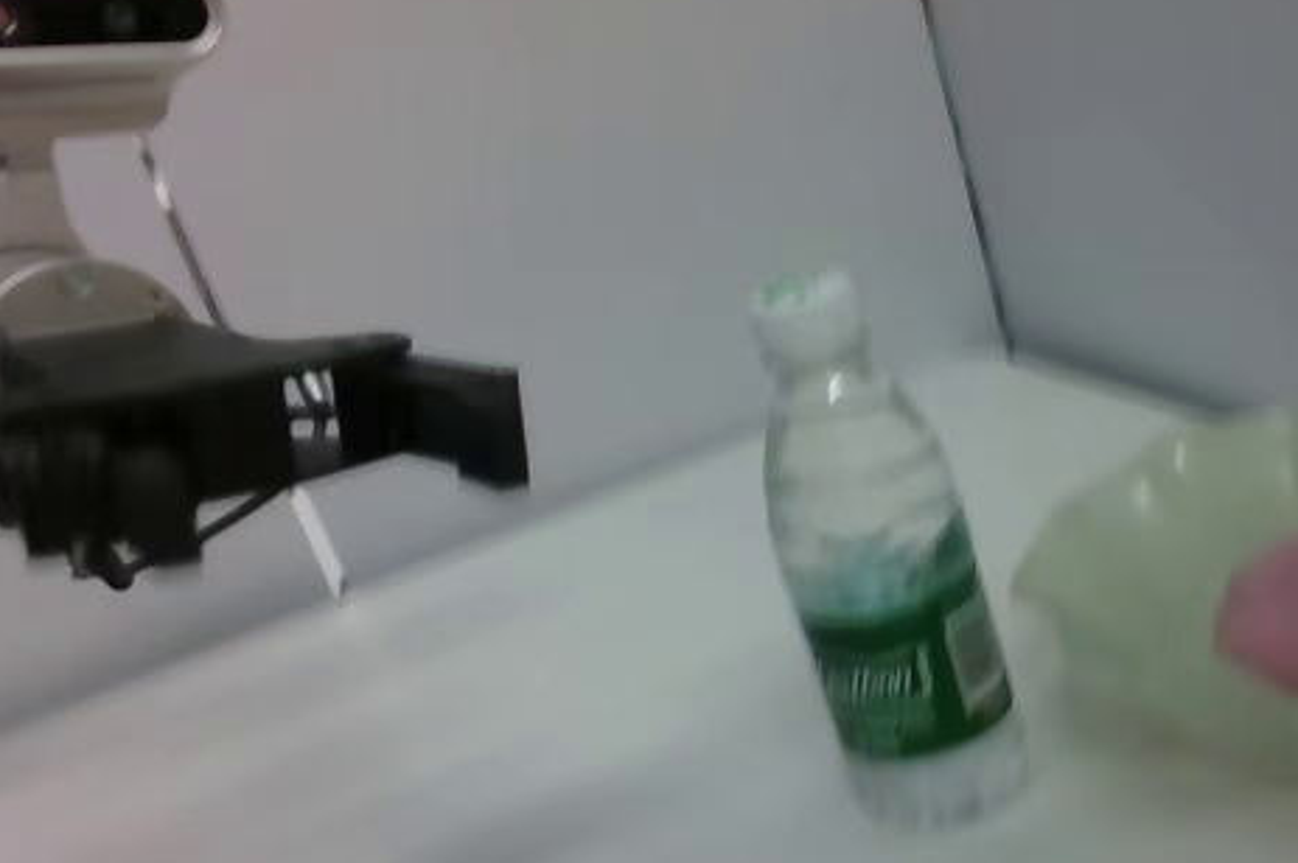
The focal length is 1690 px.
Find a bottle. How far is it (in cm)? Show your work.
Position in the image: (887, 598)
Opposite edges: (789, 285), (965, 823)
Apparent size = sqrt((965 - 789)**2 + (823 - 285)**2) = 566 px
Physical size ~ 17.8 cm
Distance = focal length * physical size / apparent size = 1690 * 17.8 / 566 = 53.1 cm
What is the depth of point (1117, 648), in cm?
52.4
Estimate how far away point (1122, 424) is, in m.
0.832
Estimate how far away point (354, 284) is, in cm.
84.6
